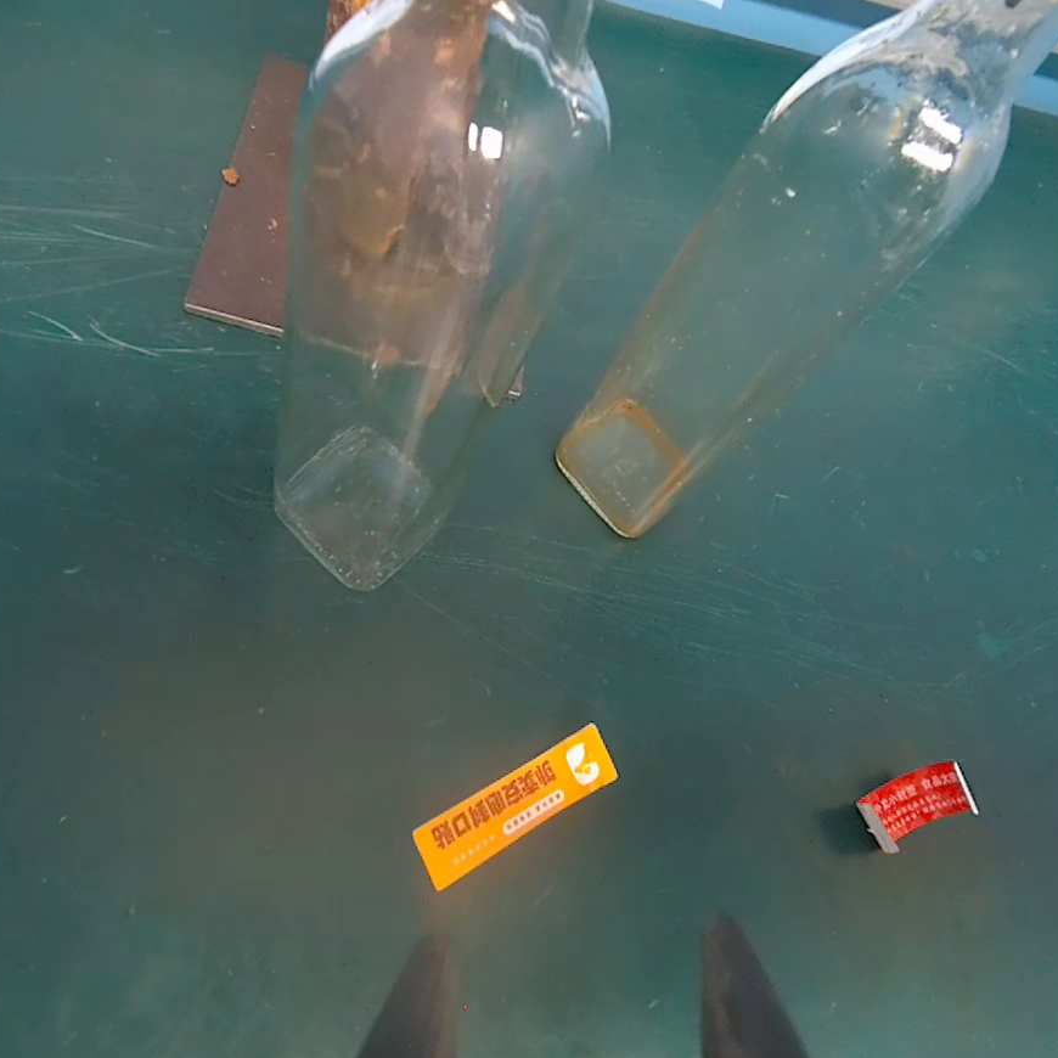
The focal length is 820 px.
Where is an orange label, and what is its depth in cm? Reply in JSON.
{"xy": [477, 831], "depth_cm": 28.8}
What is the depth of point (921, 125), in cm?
19.2
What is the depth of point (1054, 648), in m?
0.412
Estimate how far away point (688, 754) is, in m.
0.325
